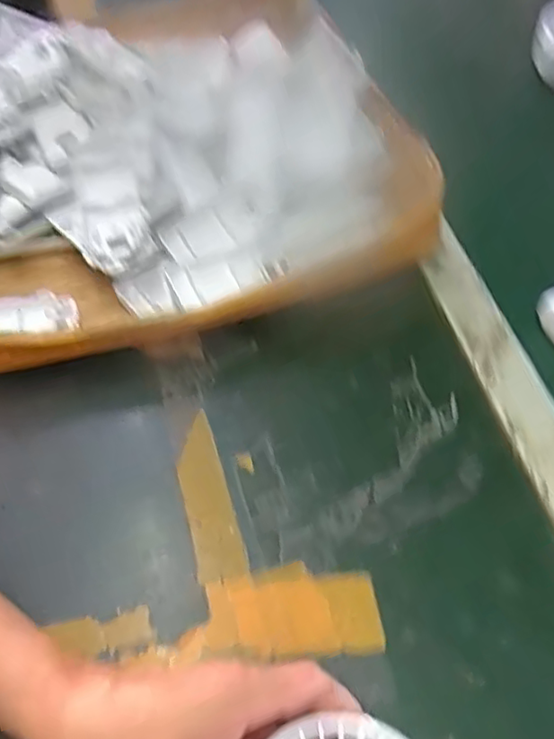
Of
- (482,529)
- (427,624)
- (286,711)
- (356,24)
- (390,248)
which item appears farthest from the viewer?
(356,24)

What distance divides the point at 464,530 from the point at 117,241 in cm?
31.3

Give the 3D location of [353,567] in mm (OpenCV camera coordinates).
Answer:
(47, 124, 384)

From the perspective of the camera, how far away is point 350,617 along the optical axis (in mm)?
365

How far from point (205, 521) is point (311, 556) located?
0.071 m

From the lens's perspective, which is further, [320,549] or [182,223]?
[182,223]

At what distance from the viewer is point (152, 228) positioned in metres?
0.489

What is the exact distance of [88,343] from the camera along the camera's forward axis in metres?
0.443

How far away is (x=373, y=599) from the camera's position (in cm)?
37.1

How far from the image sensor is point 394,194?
0.507m

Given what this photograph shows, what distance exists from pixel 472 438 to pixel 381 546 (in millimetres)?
106

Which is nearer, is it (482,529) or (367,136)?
(482,529)

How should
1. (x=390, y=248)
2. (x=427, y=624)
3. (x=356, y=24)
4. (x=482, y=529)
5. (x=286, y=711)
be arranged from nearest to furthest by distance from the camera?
(x=286, y=711) → (x=427, y=624) → (x=482, y=529) → (x=390, y=248) → (x=356, y=24)

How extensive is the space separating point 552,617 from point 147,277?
0.356m

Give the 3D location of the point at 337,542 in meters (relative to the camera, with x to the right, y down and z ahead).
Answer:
(0.038, 0.112, 0.397)

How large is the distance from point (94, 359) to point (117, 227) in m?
0.097

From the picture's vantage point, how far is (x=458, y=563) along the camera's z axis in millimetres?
388

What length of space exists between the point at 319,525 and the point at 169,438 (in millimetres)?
120

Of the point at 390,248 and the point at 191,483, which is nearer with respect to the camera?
the point at 191,483

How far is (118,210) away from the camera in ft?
1.566

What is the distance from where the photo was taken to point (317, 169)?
534 mm

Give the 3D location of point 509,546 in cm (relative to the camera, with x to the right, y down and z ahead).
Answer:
(14.4, 11.2, 39.3)

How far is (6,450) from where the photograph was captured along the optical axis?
16.99 inches
